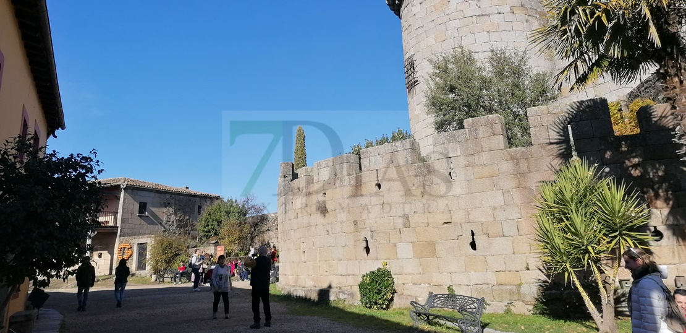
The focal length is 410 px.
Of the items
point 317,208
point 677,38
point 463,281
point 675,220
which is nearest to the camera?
point 677,38

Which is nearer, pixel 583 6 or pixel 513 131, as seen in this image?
pixel 583 6

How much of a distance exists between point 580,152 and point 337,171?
20.4 ft

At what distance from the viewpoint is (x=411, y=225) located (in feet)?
34.2

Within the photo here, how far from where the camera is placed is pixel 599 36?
23.6ft

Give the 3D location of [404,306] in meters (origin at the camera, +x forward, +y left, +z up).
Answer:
(10.14, -1.50, -3.41)

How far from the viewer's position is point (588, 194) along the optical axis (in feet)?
23.1

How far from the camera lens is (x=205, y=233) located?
32.4m

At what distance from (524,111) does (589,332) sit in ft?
25.5

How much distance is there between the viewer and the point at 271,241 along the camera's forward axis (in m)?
28.3

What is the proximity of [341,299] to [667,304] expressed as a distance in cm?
846

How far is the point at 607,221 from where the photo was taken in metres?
6.84

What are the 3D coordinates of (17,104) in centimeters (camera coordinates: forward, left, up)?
(824, 647, 122)

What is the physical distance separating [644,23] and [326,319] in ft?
27.4

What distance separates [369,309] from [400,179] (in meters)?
3.33

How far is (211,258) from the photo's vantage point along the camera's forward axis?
2470cm

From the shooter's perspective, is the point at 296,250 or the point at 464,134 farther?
the point at 296,250

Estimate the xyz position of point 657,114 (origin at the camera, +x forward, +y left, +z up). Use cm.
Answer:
(827, -627, 104)

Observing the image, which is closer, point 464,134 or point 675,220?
point 675,220

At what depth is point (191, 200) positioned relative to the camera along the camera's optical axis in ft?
121

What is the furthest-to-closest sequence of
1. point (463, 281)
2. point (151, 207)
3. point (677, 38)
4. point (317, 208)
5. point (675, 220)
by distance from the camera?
point (151, 207) > point (317, 208) > point (463, 281) > point (675, 220) > point (677, 38)

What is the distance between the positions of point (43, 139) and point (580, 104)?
570 inches

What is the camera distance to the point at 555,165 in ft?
29.2
